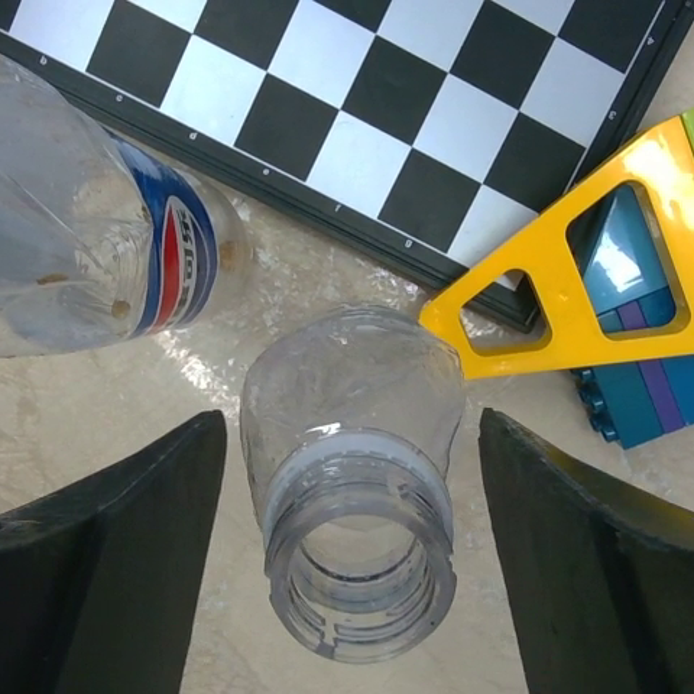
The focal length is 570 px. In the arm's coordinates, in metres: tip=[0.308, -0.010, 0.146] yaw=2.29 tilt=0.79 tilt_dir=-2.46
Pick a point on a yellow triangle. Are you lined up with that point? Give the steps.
Yellow triangle: pixel (657, 162)
Going straight down, the gripper lands at: (350, 423)
Offset right in the image: about 0.120 m
Offset up in the image: about 0.085 m
Image right, in the arm's axes = (cos(yaw), sin(yaw)) = (cos(2.29), sin(2.29)) = (-0.659, 0.752)
Image up, in the arm's axes = (-sin(yaw), cos(yaw)) = (-0.752, -0.659)
Move = offset right * image right + offset up * image up = 0.120 * (-0.659, 0.752) + 0.085 * (-0.752, -0.659) = (-0.143, 0.034) m
Target = tip + move = (0.308, -0.010) + (-0.143, 0.034) = (0.165, 0.024) m
Distance to move = sqrt((-0.143)^2 + 0.034^2) = 0.147 m
Lined up (within 0.02 m)? 0.147 >= 0.02, so no
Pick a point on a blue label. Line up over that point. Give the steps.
Blue label: pixel (185, 252)
Going straight down, the gripper lands at: (350, 423)
Offset right in the image: about -0.048 m
Offset up in the image: about 0.046 m
Image right, in the arm's axes = (cos(yaw), sin(yaw)) = (cos(2.29), sin(2.29)) = (-0.659, 0.752)
Image up, in the arm's axes = (-sin(yaw), cos(yaw)) = (-0.752, -0.659)
Move = offset right * image right + offset up * image up = -0.048 * (-0.659, 0.752) + 0.046 * (-0.752, -0.659) = (-0.003, -0.066) m
Target = tip + move = (0.308, -0.010) + (-0.003, -0.066) = (0.305, -0.076) m
Distance to move = sqrt((-0.003)^2 + (-0.066)^2) = 0.066 m
Already lined up (within 0.02 m)? 0.066 >= 0.02, so no
